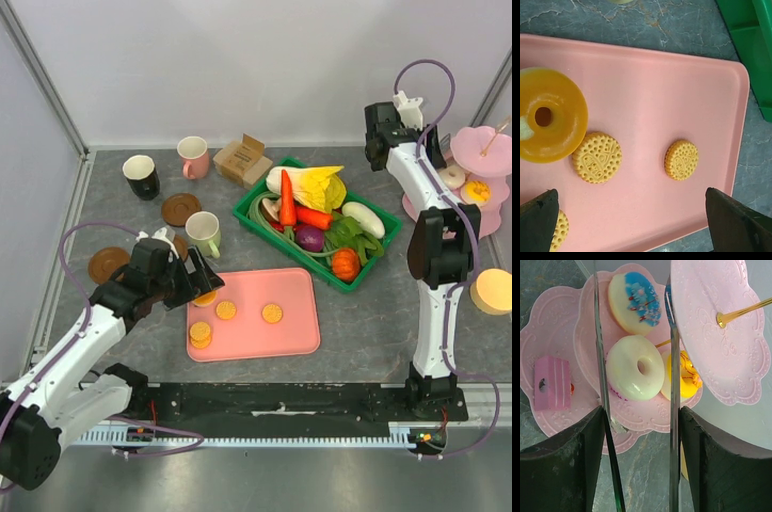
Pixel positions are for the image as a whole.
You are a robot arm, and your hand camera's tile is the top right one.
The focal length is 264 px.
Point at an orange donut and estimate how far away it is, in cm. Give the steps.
Location: (540, 124)
Edge pixels: (539, 68), (539, 162)
Apparent span = 162 - 68 = 94 px
Actual span ≈ 6.5 cm
Depth = focal length * actual span / apparent span = 264 * 6.5 / 94 = 18.3 cm
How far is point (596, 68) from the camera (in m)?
0.23
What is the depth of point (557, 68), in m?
0.21
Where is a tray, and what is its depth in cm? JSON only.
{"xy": [684, 87], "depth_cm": 28.9}
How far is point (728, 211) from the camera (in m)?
0.11
